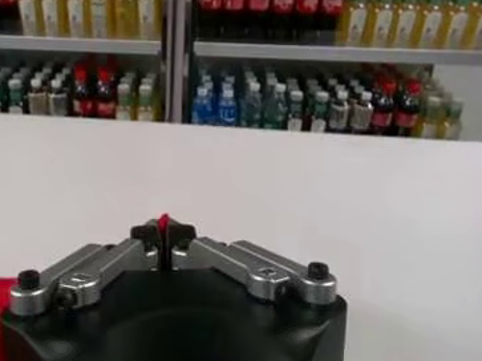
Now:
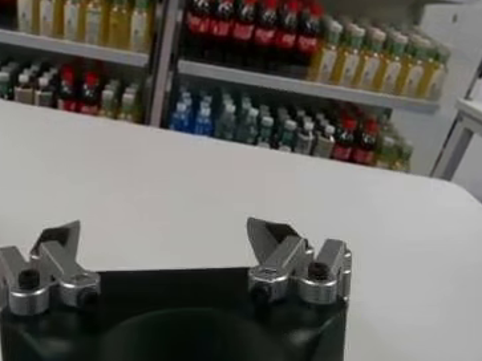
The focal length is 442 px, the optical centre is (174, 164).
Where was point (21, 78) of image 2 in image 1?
[34, 83]
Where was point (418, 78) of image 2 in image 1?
[463, 26]
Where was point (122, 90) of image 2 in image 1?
[139, 82]
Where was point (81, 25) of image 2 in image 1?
[87, 20]
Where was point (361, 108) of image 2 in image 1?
[399, 68]
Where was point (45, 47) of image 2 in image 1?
[54, 47]
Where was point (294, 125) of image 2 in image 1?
[326, 96]
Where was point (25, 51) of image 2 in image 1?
[36, 54]
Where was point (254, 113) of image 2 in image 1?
[281, 88]
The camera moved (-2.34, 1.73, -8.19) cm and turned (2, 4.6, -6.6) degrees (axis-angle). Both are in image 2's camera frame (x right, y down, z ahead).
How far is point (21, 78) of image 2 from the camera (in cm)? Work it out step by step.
In image 1: (34, 83)
Lens distortion: small
With the camera's turn undone = (34, 83) rotated by (-2, -4.6, 6.6) degrees = (5, 79)
Disparity in x = 5 - 21 = -16 px
Pixels from centre = 5 - 174 = -169 px
Depth = (focal length * move right - pixels from centre * move ahead) / disparity = (442 * (-2.34) - (-169) * (-8.19)) / (-16) = (-1034.28 - 1384.11) / (-16) = -2418.39 / (-16) = 151.1 cm
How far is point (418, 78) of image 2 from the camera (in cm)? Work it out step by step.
In image 1: (463, 26)
Lens distortion: small
With the camera's turn undone = (463, 26) rotated by (-2, -4.6, 6.6) degrees = (425, 79)
Disparity in x = 425 - 418 = 7 px, too small to triangulate
Estimated depth ~ 144.0 cm
